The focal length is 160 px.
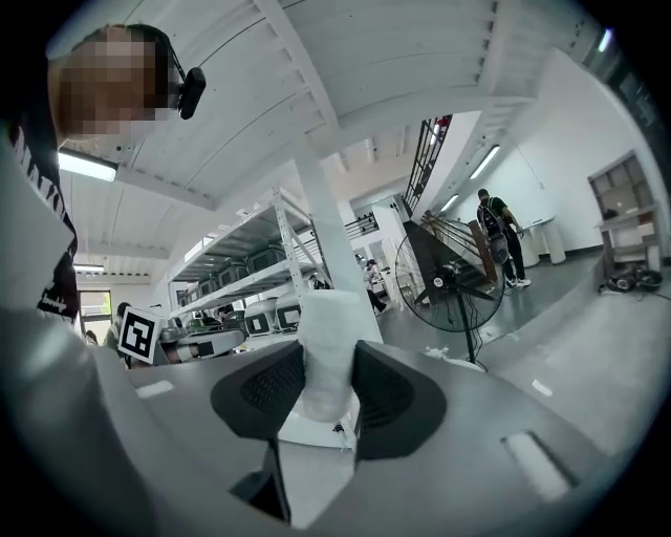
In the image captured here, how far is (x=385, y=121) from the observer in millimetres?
1231

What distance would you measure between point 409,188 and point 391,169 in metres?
1.612

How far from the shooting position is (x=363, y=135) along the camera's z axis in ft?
4.505

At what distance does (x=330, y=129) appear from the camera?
4.289ft

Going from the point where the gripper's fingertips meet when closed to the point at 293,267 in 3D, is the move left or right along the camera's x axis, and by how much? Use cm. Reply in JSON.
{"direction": "left", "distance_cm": 21.8}

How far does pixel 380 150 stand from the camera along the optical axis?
5417mm

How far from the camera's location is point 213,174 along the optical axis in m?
1.448

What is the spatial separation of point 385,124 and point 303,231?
4.607 feet

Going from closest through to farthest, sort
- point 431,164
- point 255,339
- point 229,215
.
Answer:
point 255,339, point 229,215, point 431,164

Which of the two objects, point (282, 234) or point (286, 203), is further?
point (286, 203)

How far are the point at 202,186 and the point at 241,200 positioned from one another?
21.44 inches

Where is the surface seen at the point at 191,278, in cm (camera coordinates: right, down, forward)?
(-176.4, 16.2, 156.8)

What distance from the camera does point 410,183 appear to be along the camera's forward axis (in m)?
4.666

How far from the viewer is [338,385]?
0.303ft

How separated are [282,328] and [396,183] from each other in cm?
705.9

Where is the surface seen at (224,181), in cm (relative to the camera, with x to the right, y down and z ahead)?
(-137.9, -105.5, 163.6)

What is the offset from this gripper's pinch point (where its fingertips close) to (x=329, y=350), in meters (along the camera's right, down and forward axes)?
(0.004, 0.002, -0.012)

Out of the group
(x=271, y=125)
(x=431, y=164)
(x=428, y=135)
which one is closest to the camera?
(x=271, y=125)

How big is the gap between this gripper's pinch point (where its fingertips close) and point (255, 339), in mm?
1153

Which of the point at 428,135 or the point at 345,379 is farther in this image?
the point at 428,135

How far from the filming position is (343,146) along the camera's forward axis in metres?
1.467

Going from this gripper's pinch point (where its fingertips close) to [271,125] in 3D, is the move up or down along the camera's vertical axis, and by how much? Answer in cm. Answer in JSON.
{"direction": "up", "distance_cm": 142.9}

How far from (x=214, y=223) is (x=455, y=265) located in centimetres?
289.4

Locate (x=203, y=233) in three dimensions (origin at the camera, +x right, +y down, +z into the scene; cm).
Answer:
(-208.8, -51.4, 210.3)

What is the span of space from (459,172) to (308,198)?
3.408 m

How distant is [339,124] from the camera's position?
131.3 centimetres
